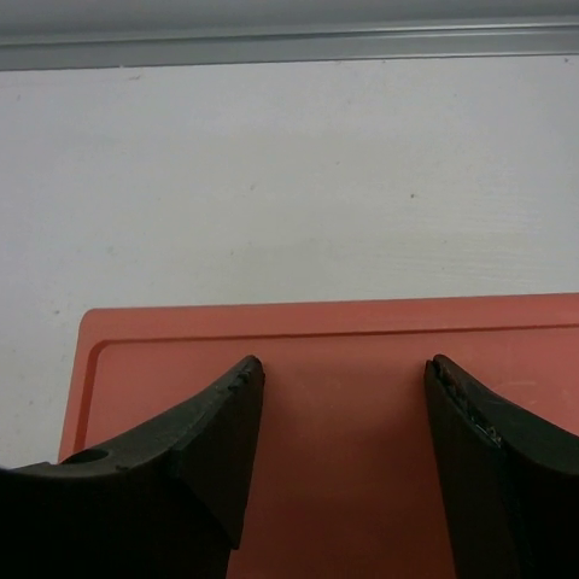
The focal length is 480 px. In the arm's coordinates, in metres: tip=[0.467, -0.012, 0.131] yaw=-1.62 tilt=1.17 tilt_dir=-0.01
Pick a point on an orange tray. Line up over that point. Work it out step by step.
Orange tray: pixel (345, 503)
Spot straight below the gripper: (344, 368)
Offset right in the image ~ 0.000 m
Offset up in the image ~ -0.040 m
Image right, in the arm's axes = (cos(yaw), sin(yaw)) = (cos(-1.62), sin(-1.62)) = (-0.049, -0.999)
Image up, in the arm's axes = (-sin(yaw), cos(yaw)) = (0.999, -0.049)
Move = offset right * image right + offset up * image up = 0.000 * (-0.049, -0.999) + (-0.040) * (0.999, -0.049) = (-0.040, 0.002) m
Target = tip + move = (0.467, -0.012) + (-0.040, 0.002) = (0.427, -0.010) m
Distance to move = sqrt((-0.040)**2 + 0.002**2) = 0.040 m
Already lined up (within 0.02 m)? 0.040 >= 0.02, so no
